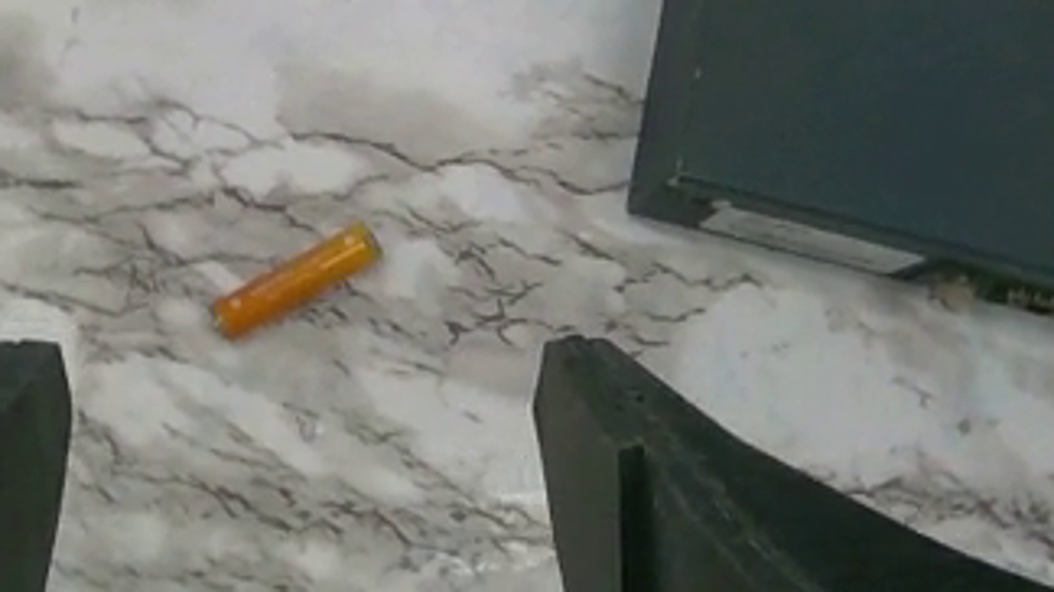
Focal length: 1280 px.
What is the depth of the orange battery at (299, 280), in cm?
30.5
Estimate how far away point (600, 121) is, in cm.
33.0
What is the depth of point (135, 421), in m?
0.30
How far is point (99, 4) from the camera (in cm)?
32.6
